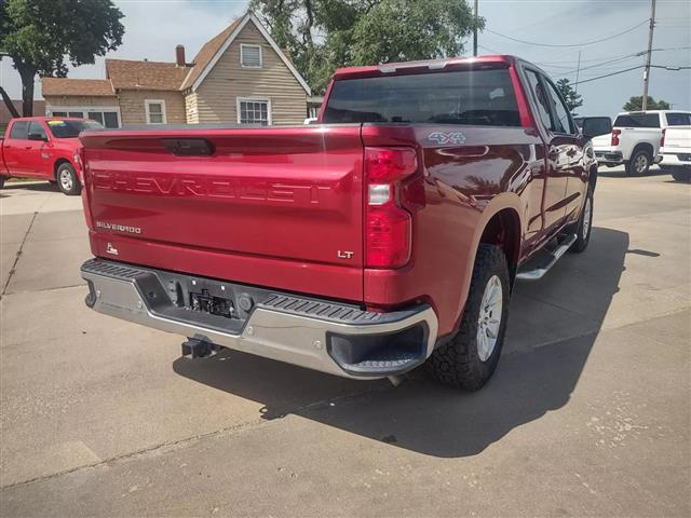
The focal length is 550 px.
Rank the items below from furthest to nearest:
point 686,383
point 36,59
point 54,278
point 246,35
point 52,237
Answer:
point 36,59
point 246,35
point 52,237
point 54,278
point 686,383

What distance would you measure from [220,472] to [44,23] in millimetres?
32793

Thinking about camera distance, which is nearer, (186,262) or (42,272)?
(186,262)

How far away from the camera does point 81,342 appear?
4.25 metres

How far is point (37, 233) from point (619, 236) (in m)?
9.07

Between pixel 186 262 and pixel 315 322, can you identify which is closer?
pixel 315 322

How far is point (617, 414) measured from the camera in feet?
10.3

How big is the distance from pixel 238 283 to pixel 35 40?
31777 millimetres

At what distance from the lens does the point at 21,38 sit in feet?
91.5

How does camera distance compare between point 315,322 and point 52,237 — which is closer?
point 315,322

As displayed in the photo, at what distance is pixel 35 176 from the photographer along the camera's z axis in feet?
46.1

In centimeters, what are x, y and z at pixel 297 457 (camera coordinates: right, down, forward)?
(-24, 100, 275)

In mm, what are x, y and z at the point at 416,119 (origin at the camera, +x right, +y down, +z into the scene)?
(568, -1123, 4391)

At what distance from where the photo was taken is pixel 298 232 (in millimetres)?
2504

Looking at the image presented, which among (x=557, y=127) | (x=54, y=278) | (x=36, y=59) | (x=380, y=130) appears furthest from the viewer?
(x=36, y=59)

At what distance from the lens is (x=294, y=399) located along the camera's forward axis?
332 centimetres

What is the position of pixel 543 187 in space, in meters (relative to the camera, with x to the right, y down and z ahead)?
(1.52, -0.55, 4.18)

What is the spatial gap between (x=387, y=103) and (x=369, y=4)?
2725 cm

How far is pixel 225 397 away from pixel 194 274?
86cm

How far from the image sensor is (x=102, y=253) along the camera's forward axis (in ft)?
11.4

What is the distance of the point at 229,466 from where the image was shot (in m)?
2.68

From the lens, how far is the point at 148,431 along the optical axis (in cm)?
299

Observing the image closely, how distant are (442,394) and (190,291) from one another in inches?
63.9
